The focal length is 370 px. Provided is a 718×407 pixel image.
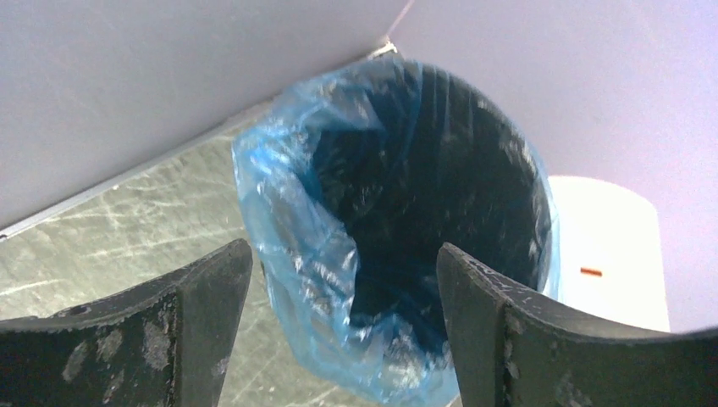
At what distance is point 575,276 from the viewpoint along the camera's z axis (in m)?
0.36

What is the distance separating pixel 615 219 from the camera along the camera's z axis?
39.2cm

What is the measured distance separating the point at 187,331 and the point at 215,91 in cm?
41.7

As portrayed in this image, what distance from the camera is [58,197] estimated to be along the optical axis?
0.41 meters

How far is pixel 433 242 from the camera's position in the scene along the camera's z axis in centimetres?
39.0

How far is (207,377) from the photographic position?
107mm

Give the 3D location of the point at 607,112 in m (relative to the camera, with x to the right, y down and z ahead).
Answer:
(0.327, -0.122, 0.473)

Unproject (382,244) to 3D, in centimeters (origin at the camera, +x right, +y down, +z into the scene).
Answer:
(3.0, 4.8, 45.0)

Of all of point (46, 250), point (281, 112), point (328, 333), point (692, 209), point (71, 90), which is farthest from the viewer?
point (692, 209)

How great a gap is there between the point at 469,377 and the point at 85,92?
1.191 feet

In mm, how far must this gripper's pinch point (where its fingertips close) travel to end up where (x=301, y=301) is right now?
85

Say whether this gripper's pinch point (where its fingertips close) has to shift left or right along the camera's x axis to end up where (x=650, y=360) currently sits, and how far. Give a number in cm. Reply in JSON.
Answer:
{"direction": "right", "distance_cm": 4.3}

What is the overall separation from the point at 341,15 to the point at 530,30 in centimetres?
25.7

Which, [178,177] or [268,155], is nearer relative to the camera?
[268,155]

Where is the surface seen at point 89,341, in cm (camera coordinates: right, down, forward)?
(-4.5, 2.3, 6.0)

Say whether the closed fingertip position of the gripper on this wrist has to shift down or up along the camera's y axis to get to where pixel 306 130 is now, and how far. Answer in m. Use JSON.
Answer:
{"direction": "up", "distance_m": 0.069}

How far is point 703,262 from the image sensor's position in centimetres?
48.3

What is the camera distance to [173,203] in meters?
0.46

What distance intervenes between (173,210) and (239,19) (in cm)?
24.4

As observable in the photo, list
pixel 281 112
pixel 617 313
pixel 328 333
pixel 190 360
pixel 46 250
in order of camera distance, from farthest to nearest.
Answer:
pixel 46 250 > pixel 617 313 > pixel 281 112 > pixel 328 333 > pixel 190 360

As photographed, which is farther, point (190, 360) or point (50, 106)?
point (50, 106)

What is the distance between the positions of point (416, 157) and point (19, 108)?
33.9 centimetres

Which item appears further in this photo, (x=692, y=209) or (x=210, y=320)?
(x=692, y=209)

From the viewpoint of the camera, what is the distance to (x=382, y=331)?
23.5cm

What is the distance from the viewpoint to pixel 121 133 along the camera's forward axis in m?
0.40

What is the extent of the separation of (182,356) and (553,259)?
29.9 centimetres

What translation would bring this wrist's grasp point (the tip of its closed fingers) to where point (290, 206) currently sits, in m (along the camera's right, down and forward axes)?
(-0.036, -0.017, 0.081)
